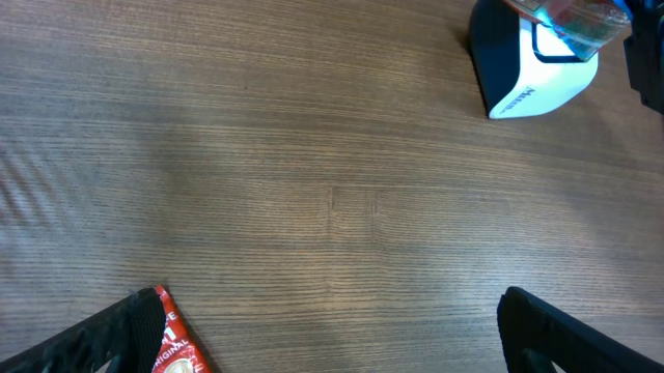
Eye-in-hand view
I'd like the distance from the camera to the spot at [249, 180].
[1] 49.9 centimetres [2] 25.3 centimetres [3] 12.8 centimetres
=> [2] 25.3 centimetres
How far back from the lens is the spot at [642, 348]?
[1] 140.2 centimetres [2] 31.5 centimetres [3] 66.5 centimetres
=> [2] 31.5 centimetres
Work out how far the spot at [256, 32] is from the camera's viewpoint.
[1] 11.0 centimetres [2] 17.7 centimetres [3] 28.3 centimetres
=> [3] 28.3 centimetres
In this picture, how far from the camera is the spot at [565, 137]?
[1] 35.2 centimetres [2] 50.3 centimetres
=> [1] 35.2 centimetres
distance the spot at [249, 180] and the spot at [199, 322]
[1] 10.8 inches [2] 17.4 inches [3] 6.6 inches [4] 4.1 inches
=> [4] 4.1 inches
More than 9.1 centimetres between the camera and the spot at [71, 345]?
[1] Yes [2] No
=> [2] No
